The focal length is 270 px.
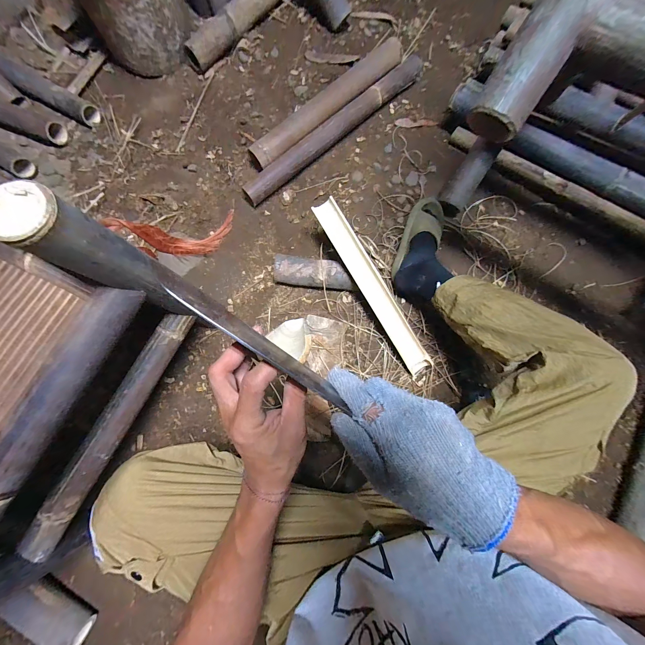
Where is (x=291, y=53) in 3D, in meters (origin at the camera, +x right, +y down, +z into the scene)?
(-0.104, -0.893, 0.900)

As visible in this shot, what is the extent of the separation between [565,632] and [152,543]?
396mm

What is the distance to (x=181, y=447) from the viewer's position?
388 mm

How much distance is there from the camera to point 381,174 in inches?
32.15

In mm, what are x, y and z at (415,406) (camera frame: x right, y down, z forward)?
(75, 68, 219)

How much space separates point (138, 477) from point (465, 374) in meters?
0.707

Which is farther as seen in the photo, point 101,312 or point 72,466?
point 72,466

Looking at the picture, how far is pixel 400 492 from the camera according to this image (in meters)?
0.199

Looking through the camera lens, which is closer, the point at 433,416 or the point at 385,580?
the point at 433,416

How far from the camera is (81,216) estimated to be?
1.025 feet

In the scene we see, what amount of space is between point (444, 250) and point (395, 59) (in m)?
0.606

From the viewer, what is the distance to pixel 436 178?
815mm

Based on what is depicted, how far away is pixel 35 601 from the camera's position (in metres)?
0.563

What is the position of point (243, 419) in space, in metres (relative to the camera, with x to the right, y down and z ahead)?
(-0.064, 0.079, 0.219)

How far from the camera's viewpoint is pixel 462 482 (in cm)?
19.8

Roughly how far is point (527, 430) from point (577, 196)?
0.753 metres

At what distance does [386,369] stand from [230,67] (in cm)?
109.5

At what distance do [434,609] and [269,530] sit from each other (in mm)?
176

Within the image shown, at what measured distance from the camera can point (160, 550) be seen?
1.026ft

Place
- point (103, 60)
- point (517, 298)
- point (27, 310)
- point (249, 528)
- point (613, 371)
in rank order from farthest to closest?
point (103, 60) → point (517, 298) → point (27, 310) → point (613, 371) → point (249, 528)

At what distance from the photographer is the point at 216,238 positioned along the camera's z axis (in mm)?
803

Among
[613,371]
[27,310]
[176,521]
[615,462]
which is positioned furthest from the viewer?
[615,462]

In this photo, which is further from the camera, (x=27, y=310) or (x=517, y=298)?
(x=517, y=298)
